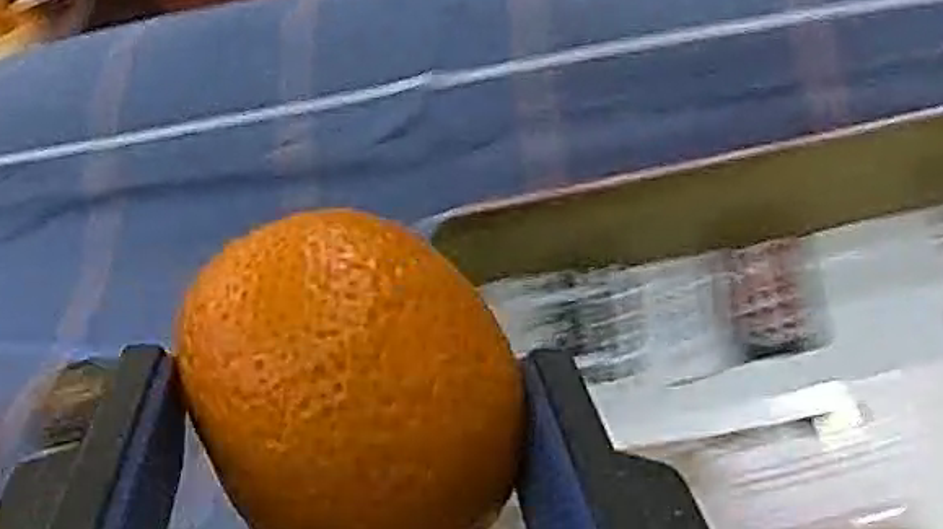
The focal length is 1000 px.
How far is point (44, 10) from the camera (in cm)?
197.3
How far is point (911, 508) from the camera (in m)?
0.181
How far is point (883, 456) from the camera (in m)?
0.195
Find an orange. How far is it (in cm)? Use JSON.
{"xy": [349, 380], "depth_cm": 9.9}
